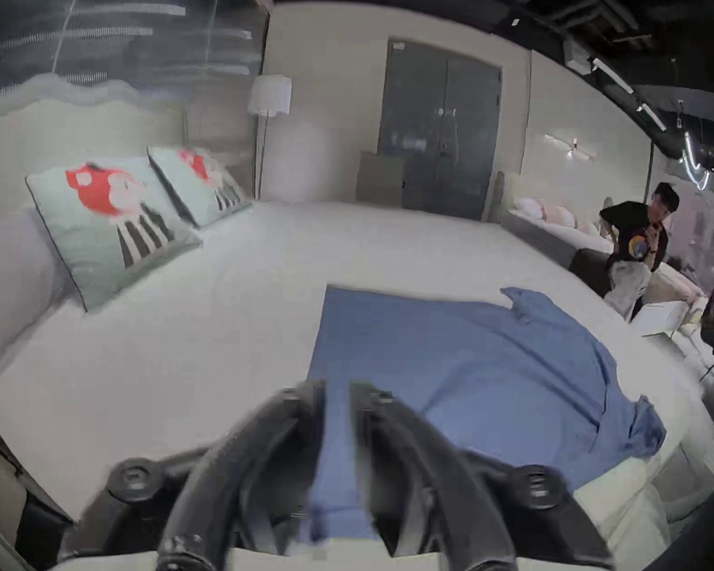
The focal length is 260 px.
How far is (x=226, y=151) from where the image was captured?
5.884 feet

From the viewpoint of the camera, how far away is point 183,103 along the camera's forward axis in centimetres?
102.1

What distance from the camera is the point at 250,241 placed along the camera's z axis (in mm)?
736

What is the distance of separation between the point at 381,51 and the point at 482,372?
315.4 centimetres

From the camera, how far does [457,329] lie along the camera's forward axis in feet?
1.50

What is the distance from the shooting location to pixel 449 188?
9.247 feet

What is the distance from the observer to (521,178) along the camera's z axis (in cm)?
257.6

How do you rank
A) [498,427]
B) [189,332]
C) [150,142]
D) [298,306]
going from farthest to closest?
[150,142], [298,306], [189,332], [498,427]

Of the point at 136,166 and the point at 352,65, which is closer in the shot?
the point at 136,166

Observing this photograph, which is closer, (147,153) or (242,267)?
(242,267)

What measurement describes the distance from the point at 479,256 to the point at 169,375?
934mm

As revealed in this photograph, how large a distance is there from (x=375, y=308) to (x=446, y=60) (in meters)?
3.20

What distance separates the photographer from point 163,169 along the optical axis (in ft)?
2.30

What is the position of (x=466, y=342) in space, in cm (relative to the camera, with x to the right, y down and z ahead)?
(19.3, 10.2, 42.6)

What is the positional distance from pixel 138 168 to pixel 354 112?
97.68 inches

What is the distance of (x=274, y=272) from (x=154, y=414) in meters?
0.41

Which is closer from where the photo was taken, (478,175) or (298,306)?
(298,306)

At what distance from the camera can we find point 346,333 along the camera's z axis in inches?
16.54

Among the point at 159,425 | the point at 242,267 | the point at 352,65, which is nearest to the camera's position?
the point at 159,425

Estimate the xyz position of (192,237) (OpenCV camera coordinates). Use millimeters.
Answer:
(-474, -134, 636)

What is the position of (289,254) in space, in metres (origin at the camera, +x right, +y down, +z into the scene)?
(-0.183, -0.084, 0.678)

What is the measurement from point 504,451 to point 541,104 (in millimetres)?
3913

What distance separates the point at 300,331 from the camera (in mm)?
410
